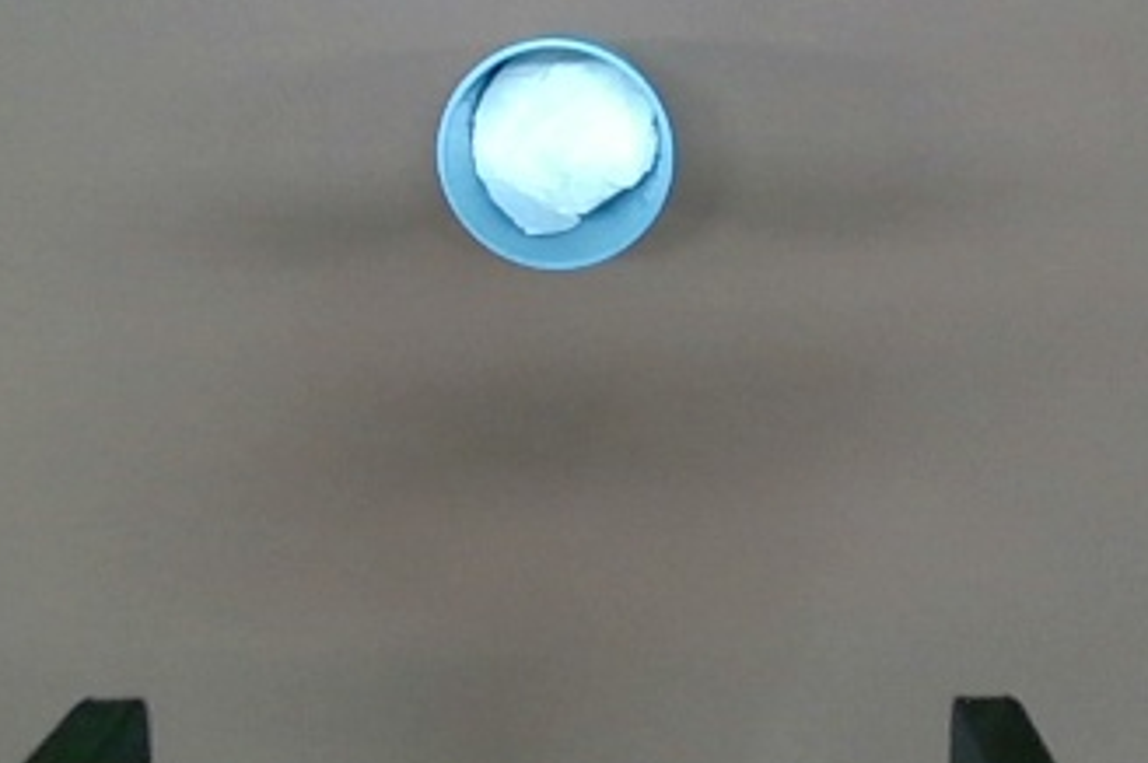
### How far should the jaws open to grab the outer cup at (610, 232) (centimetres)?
Probably around 8.4 centimetres.

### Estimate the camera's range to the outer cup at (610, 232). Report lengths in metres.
Looks like 0.486 metres.

